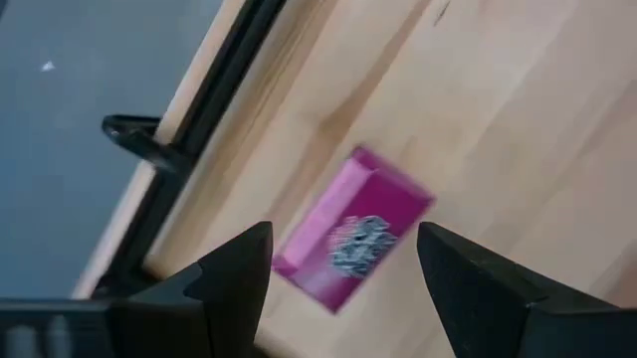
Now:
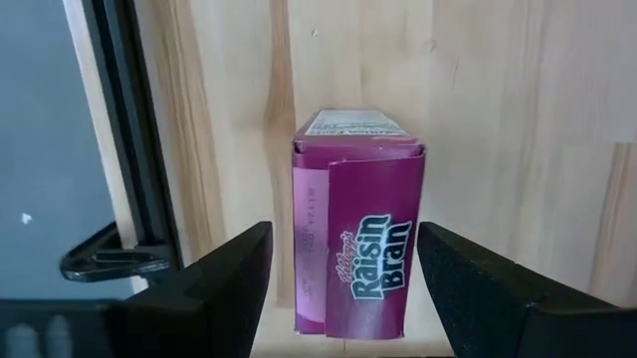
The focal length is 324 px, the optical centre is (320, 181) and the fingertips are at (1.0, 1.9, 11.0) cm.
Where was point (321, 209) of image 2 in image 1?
[348, 193]
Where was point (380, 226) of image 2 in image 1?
[378, 227]
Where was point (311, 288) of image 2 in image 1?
[305, 239]
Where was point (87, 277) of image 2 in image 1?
[117, 140]
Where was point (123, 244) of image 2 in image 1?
[156, 136]
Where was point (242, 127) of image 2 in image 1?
[304, 118]
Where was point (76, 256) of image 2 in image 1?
[119, 121]
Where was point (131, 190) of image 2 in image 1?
[193, 110]
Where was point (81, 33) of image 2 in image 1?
out of view
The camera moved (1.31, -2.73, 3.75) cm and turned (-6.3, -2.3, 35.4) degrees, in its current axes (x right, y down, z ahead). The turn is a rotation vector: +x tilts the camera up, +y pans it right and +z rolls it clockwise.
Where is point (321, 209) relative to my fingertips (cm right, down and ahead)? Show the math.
Same point in image 1: (348, 193)
Lens distortion: small
Corrected for the turn = (348, 193) rotated by (6.3, 2.3, -35.4) degrees = (352, 137)
Shift in y = 137 - 209 = -72 px
Pixels from centre = 137 - 181 = -44 px
Depth = (focal length * move down - pixels from centre * move ahead) / shift = (324 * (-2.73) - (-44) * 3.75) / (-72) = (-884.52 - (-165)) / (-72) = -719.52 / (-72) = 10.0 cm
Right of the camera = (x - centre x) * depth / focal length = (321 - 320) * 10.0 / 324 = 0.0 cm
Down from the camera = (y - centre y) * depth / focal length = (209 - 181) * 10.0 / 324 = 0.9 cm
From the fingertips = (right, down, depth) - fingertips = (0.0, 0.9, 10.0) - (1.0, 1.9, 11.0) = (-1.0, -1.0, -1.0) cm
Between the fingers? maybe
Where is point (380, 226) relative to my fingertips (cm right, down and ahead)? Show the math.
Same point in image 1: (378, 227)
Lens distortion: small
Corrected for the turn = (378, 227) rotated by (6.3, 2.3, -35.4) degrees = (396, 147)
Shift in y = 147 - 226 = -79 px
Pixels from centre = 147 - 181 = -34 px
Depth = (focal length * move down - pixels from centre * move ahead) / shift = (324 * (-2.73) - (-34) * 3.75) / (-79) = (-884.52 - (-127.5)) / (-79) = -757.02 / (-79) = 9.6 cm
Right of the camera = (x - centre x) * depth / focal length = (380 - 320) * 9.6 / 324 = 1.8 cm
Down from the camera = (y - centre y) * depth / focal length = (226 - 181) * 9.6 / 324 = 1.3 cm
From the fingertips = (right, down, depth) - fingertips = (1.8, 1.3, 9.6) - (1.0, 1.9, 11.0) = (0.8, -0.6, -1.4) cm
Between the fingers? maybe
